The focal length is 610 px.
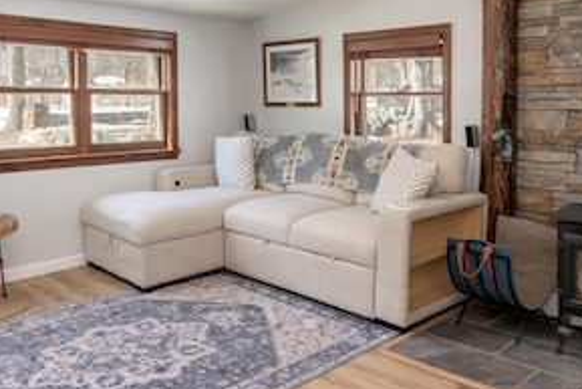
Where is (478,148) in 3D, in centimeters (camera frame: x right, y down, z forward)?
(126, -32, 408)

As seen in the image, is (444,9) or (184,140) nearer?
(444,9)

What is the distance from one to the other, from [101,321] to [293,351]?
118 cm

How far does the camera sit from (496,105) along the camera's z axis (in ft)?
12.5

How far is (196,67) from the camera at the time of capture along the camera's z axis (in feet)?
17.7

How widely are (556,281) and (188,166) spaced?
127 inches

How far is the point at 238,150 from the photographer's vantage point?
198 inches

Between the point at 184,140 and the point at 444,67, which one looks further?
the point at 184,140

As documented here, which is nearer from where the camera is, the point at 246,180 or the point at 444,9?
the point at 444,9

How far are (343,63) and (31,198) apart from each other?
2587 millimetres

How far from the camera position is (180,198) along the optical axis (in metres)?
4.50

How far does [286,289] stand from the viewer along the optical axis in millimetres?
4045

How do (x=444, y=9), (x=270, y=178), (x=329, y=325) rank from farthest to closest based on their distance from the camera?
(x=270, y=178) > (x=444, y=9) > (x=329, y=325)

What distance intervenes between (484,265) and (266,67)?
307cm

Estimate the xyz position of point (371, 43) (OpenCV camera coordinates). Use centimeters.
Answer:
(62, -117, 461)

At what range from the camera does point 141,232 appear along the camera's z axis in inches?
158

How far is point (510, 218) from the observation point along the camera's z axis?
379cm

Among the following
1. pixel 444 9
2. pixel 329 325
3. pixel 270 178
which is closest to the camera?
pixel 329 325

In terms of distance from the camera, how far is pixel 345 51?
480 centimetres

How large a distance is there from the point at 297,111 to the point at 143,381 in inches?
119

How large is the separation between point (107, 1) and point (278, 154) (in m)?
1.78

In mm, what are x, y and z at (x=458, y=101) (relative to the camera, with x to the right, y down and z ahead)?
(1151, -646, 4167)

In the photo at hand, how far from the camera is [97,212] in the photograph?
14.7 ft
